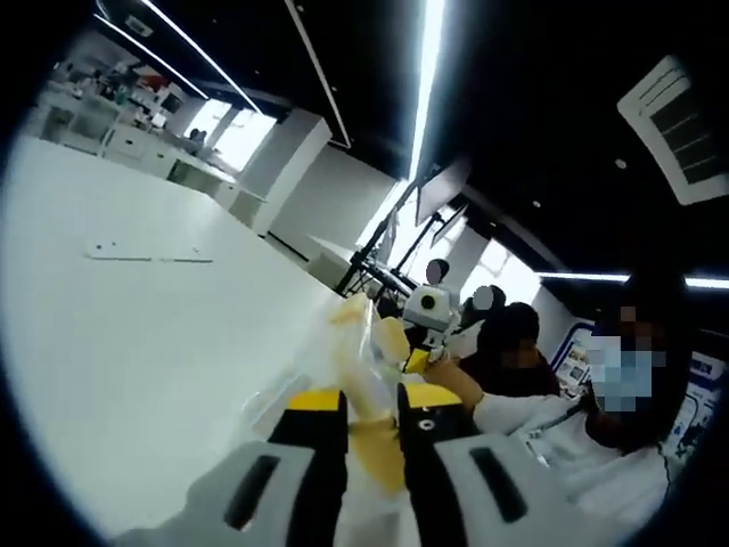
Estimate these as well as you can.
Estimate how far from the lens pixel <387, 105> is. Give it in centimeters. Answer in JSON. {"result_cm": 285.4}
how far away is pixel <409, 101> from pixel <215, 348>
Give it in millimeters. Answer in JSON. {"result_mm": 3394}
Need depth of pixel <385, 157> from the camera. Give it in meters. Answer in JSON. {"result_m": 4.505}
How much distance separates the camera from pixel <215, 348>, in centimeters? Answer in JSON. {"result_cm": 23.4}
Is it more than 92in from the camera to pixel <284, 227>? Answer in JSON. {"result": true}
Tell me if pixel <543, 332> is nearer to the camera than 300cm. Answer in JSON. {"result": false}
